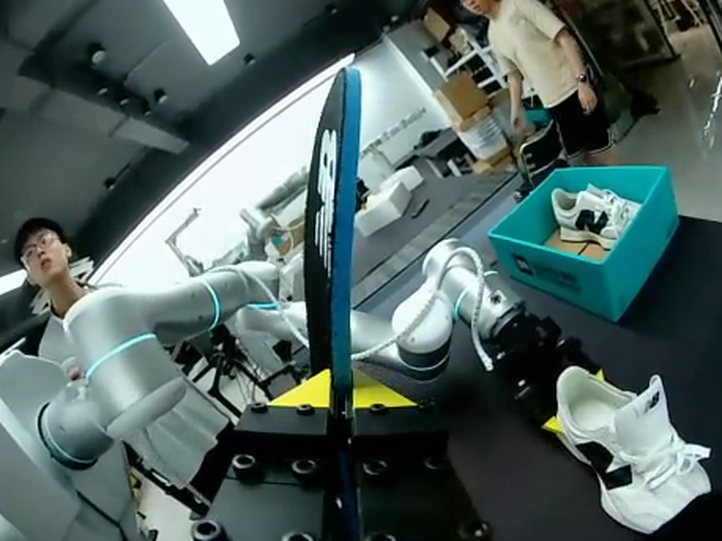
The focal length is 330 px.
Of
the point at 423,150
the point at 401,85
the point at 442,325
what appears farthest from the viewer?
the point at 401,85

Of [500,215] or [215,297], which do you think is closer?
[215,297]

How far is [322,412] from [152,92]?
419.0cm

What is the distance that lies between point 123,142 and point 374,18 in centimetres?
418.0

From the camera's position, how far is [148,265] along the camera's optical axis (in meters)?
4.33

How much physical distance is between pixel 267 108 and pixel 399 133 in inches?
75.46

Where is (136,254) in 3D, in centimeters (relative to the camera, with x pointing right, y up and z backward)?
(-345.4, 19.5, -426.7)

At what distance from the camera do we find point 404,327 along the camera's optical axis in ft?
1.70

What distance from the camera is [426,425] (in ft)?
0.26

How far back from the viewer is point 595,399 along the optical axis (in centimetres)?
34.6

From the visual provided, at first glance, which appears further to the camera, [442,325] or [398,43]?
[398,43]

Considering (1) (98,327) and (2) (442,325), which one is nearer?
(1) (98,327)

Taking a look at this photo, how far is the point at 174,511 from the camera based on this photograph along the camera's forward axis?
2044mm

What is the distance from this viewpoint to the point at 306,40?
13.222 feet

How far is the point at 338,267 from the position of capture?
0.10 meters

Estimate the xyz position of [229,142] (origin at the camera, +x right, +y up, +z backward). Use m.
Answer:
(-1.846, 1.787, -4.157)

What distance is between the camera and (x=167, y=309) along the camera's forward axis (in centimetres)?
43.5

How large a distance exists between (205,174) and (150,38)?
235.3cm

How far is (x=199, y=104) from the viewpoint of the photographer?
4008mm

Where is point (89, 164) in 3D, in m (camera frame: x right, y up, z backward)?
(-3.527, 1.321, -3.068)

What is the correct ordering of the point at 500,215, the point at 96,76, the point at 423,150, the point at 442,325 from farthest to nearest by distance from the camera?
the point at 423,150, the point at 96,76, the point at 500,215, the point at 442,325

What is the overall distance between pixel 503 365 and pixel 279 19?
4.68 metres

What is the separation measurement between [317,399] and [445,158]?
362.3cm
